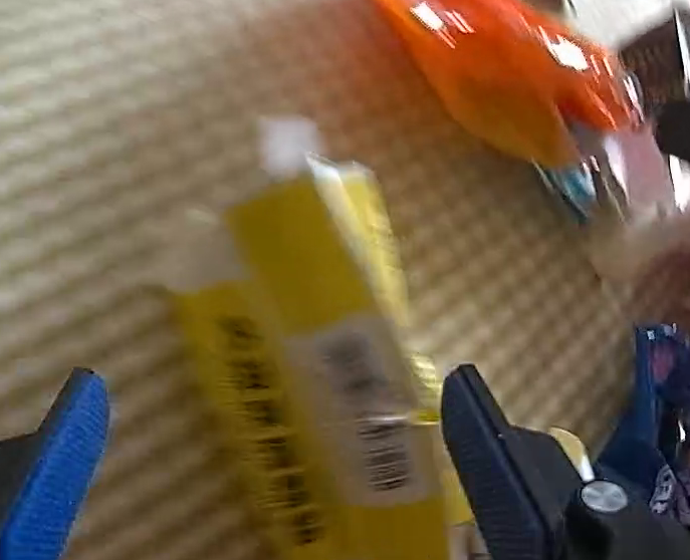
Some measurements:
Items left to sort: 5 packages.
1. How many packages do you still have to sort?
I still have 5 packages left to sort.
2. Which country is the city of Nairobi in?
Nairobi is in Kenya.
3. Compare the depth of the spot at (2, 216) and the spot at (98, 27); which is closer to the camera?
The spot at (2, 216).
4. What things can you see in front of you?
I can see a yellow package with a barcode, a shiny orange package, a dark blue item, some other partly visible items and my gripper fingers on a beige ribbed surface.
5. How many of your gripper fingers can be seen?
Two
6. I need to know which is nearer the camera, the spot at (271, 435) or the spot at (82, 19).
The spot at (271, 435).
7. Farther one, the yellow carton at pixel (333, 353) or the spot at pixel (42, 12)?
The spot at pixel (42, 12).
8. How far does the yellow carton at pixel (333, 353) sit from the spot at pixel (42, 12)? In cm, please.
Around 14.0 cm.
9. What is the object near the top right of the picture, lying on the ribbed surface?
A shiny orange package
